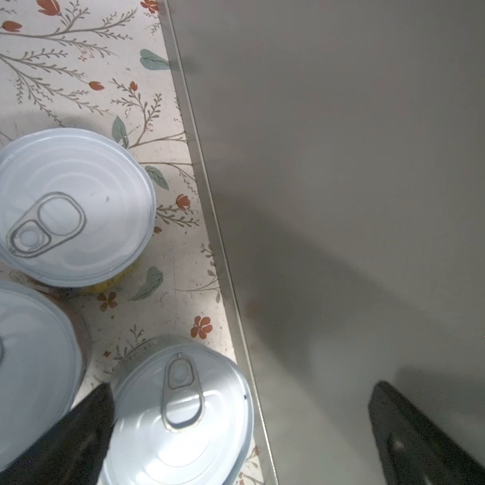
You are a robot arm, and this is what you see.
So if I just push forward from here, do I pass within 1.3 inches of the large lid at pixel (183, 403)?
No.
Measured only along the gripper's pointing direction, how far away from the fingertips is the large lid at pixel (183, 403), in inches? Just the number.
1
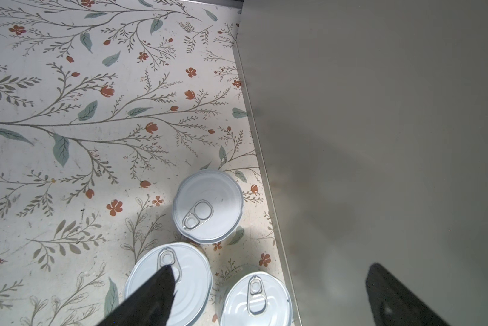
So if I just push forward from here, do I pass within 2 inches of the large lid at pixel (257, 307)?
No.
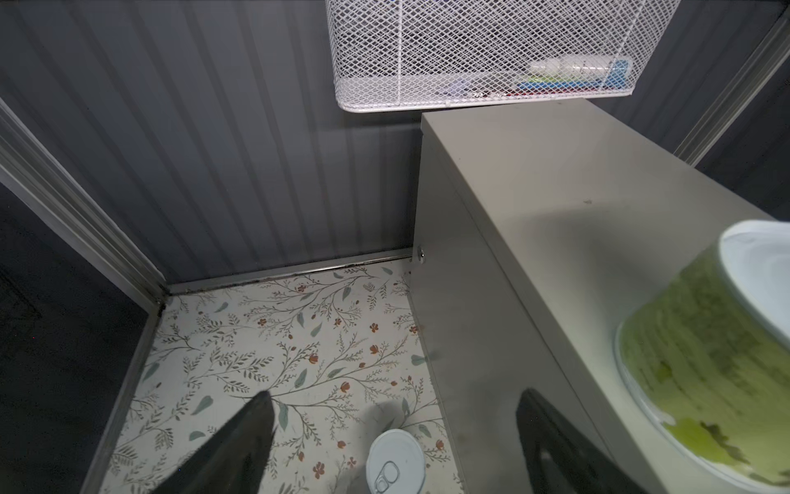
So if I just push forward from here, do I pass within 2 inches of the green-labelled can at pixel (703, 343)?
No.
